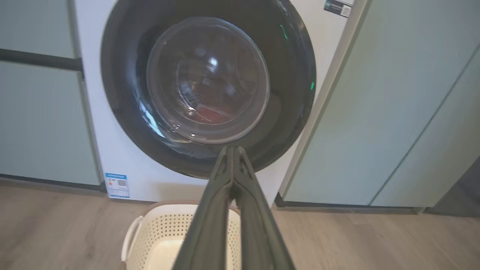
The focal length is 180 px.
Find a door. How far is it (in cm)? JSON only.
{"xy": [296, 75], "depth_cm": 45.5}
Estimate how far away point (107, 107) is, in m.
0.487
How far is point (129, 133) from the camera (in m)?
0.498
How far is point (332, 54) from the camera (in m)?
0.467
